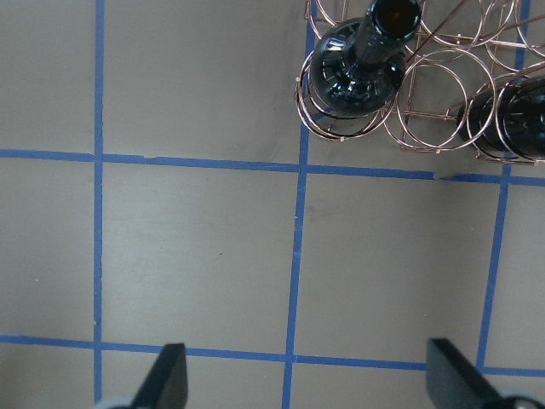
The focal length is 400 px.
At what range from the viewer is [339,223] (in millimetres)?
476

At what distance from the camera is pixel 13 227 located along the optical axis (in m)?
0.49

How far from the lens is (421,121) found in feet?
1.50

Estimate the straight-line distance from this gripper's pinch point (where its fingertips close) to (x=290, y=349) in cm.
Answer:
36.0

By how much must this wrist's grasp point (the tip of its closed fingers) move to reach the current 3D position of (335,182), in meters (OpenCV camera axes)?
(0.060, -0.083, 0.309)

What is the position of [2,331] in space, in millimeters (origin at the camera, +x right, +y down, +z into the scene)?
(-350, 163, 507)

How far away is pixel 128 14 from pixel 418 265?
0.45 m

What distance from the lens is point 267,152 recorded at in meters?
0.47

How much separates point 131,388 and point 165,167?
29.0cm

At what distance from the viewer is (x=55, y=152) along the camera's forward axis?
0.47m

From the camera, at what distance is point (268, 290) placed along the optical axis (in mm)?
489

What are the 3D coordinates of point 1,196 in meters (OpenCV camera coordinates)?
(-0.335, -0.010, 0.484)

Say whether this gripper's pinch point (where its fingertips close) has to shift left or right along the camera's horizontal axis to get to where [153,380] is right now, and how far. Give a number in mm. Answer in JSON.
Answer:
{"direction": "left", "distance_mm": 48}

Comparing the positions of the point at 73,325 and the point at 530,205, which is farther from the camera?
the point at 73,325

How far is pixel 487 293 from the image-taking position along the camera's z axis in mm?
481

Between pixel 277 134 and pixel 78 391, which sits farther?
pixel 78 391

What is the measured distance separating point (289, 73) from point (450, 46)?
0.18m

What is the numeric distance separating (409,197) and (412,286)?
0.11m

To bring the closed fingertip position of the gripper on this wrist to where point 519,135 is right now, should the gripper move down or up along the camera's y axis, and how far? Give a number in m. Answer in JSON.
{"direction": "up", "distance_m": 0.115}

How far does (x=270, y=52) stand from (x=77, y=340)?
1.409 feet

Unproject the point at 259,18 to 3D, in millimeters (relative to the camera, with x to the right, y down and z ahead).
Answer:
(-17, -211, 448)

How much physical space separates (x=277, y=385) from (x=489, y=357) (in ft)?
0.88

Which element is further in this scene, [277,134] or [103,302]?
[103,302]

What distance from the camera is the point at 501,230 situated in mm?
471

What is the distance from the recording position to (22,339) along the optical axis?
1.665 ft
